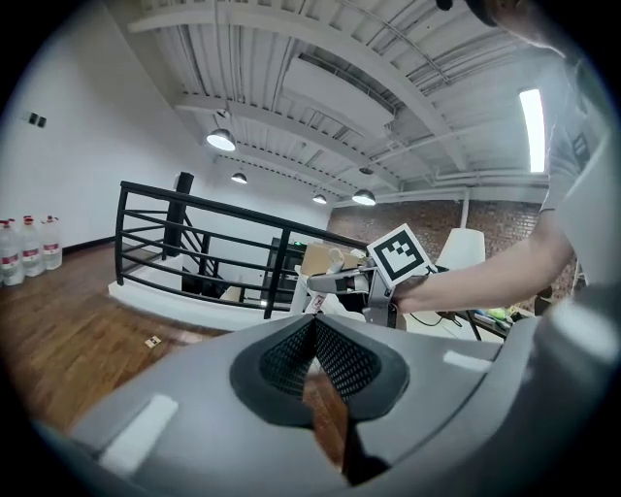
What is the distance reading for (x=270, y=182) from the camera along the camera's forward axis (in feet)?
19.699

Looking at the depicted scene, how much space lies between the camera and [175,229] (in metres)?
1.655

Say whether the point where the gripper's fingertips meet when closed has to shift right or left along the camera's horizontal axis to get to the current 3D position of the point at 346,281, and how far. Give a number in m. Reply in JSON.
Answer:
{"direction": "right", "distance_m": 0.049}

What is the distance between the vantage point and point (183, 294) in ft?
3.149

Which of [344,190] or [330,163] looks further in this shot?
[344,190]

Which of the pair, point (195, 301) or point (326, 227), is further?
point (326, 227)

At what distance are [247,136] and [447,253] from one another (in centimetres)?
478.9

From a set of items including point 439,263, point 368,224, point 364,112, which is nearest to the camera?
point 439,263

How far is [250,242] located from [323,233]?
60.3cm

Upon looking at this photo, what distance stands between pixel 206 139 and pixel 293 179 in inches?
151.03

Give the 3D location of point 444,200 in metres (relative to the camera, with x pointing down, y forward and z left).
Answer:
(-0.942, 2.465, -2.910)

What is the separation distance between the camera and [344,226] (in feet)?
19.610

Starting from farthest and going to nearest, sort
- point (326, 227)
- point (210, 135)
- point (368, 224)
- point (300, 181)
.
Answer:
point (326, 227), point (300, 181), point (368, 224), point (210, 135)

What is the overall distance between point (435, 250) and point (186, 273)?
3945mm

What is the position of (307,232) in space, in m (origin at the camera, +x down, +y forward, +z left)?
(-0.093, 1.202, 0.032)

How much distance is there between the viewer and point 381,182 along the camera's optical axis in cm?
429.0

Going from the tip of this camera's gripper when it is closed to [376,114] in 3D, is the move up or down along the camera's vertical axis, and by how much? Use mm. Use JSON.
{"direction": "up", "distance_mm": 1783}

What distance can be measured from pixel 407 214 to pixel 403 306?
405.0 cm

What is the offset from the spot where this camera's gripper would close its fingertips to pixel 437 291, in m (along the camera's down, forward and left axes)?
(0.017, 0.060, -0.176)

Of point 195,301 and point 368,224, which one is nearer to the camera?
point 195,301

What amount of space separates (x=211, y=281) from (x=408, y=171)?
4330 mm

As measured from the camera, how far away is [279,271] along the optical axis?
1185mm

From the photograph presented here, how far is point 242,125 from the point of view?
9.410 ft

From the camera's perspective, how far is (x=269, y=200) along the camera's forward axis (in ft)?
20.128

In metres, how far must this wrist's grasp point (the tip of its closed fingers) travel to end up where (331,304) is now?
0.337

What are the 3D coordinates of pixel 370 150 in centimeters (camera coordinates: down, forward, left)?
(-208.7, 284.7, -132.9)

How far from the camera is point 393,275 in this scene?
0.586ft
